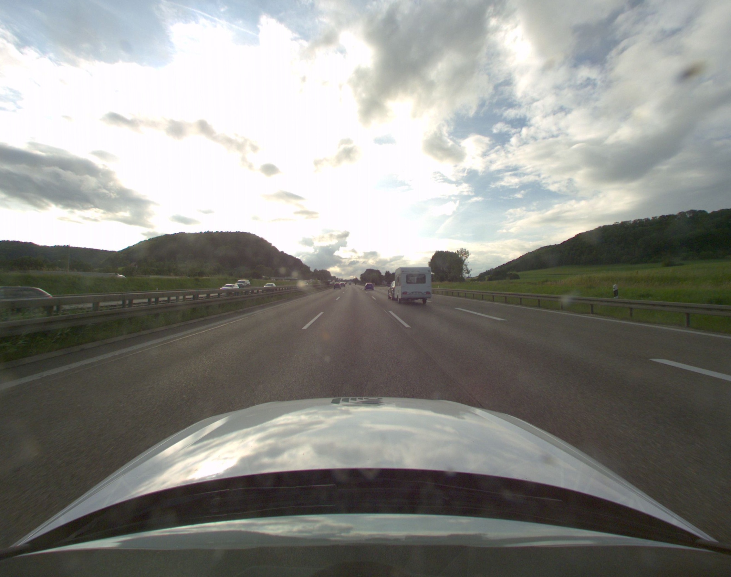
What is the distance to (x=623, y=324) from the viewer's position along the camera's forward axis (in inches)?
423

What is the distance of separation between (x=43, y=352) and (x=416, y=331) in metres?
8.99

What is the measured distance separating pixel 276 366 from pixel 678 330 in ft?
37.2

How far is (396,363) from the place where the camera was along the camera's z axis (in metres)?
5.93

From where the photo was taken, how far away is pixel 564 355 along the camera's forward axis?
6.46m

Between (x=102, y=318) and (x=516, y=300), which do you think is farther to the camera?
(x=516, y=300)

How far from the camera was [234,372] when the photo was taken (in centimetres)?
532

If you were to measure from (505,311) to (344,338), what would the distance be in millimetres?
9993

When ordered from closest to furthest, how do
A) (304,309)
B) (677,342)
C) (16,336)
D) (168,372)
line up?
(168,372) < (16,336) < (677,342) < (304,309)

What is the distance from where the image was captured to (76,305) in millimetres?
8179

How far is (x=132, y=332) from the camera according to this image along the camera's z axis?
9.21 m

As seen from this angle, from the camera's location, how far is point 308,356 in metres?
6.53

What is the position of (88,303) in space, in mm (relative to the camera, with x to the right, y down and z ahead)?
(-7969, 426, 8671)

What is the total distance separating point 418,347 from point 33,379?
7.05m

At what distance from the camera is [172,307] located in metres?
11.6

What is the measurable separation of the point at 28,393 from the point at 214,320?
8.86m

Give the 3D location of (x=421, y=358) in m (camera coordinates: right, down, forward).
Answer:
(1.09, 1.37, 6.28)

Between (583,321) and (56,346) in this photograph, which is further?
(583,321)

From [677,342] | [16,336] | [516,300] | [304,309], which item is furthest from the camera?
[516,300]

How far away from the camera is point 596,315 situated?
13884mm

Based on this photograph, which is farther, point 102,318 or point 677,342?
point 102,318

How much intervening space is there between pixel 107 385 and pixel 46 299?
424 cm

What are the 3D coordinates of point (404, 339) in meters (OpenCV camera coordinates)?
(1.00, 1.31, 8.31)
